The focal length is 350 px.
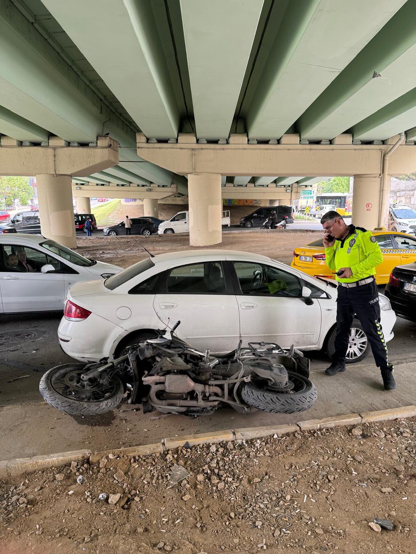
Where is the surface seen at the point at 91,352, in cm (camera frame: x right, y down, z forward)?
(-132, 85, 396)

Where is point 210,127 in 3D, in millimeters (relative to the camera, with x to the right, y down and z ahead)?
(84, -6019, 14062)

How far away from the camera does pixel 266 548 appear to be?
6.71 feet

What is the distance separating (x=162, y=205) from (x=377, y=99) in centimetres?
4917

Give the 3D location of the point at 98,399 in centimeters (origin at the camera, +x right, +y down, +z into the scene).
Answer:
(-102, 114, 325)

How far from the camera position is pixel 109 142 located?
16438mm

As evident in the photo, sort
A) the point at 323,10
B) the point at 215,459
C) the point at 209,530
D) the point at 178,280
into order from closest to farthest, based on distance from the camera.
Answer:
1. the point at 209,530
2. the point at 215,459
3. the point at 178,280
4. the point at 323,10

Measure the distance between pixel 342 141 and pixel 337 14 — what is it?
10301mm

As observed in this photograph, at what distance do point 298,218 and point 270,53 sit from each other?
50.6 m

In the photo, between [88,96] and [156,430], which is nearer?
[156,430]

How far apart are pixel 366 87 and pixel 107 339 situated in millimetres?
9700

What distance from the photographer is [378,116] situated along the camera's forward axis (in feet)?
43.1

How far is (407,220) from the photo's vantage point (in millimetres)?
22703

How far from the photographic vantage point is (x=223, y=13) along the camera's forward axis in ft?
20.6

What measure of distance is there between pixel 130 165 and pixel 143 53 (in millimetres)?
16245

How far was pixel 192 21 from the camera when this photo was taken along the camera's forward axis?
6523mm

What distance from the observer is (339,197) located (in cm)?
6016

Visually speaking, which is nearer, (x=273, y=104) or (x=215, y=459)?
(x=215, y=459)

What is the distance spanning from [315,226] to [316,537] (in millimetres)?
36051

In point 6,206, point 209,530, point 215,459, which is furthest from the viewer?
point 6,206

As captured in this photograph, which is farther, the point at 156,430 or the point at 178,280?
the point at 178,280

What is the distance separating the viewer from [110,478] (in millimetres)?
2586

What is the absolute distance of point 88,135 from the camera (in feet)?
49.2
